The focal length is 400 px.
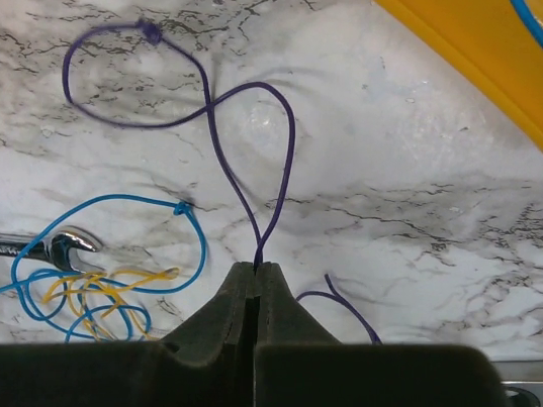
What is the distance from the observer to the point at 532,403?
0.18 metres

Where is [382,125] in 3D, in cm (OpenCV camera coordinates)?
(3.9, -2.7, 14.1)

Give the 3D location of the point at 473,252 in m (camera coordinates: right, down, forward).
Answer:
(0.082, 0.020, 0.158)

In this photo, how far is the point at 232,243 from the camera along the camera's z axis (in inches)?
7.09

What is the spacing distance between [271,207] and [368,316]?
0.236 ft

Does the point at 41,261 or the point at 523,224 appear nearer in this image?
the point at 523,224

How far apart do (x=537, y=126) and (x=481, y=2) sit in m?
0.04

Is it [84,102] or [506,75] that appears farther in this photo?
[84,102]

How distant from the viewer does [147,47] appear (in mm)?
144

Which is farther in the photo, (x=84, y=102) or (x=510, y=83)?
(x=84, y=102)

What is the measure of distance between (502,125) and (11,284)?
0.26 meters

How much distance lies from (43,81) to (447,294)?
0.19 metres

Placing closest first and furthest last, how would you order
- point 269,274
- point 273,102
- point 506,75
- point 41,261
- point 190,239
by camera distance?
1. point 506,75
2. point 269,274
3. point 273,102
4. point 190,239
5. point 41,261

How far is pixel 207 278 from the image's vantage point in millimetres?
193

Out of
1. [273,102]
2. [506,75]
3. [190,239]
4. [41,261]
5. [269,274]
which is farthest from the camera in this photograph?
[41,261]

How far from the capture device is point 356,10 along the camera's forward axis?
0.410 feet

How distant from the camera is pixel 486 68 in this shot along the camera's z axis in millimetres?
96

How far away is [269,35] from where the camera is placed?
13.4cm

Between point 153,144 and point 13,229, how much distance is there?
0.331ft

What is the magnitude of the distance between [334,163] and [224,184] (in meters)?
0.05

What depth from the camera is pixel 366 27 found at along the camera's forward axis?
127 mm

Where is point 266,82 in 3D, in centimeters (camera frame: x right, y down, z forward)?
(-0.2, -4.3, 14.1)

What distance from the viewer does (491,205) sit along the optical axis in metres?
0.15
